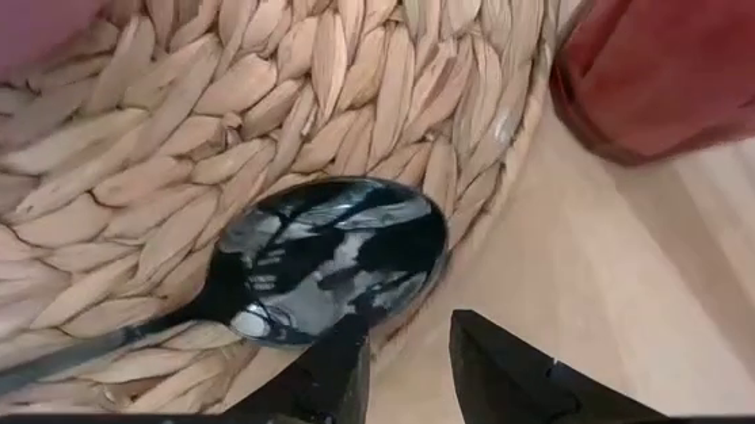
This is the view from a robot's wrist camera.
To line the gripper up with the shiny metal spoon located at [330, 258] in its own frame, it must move 10 millimetres up.
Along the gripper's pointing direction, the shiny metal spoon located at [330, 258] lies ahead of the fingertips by 18 millimetres.
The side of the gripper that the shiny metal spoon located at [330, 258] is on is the left.
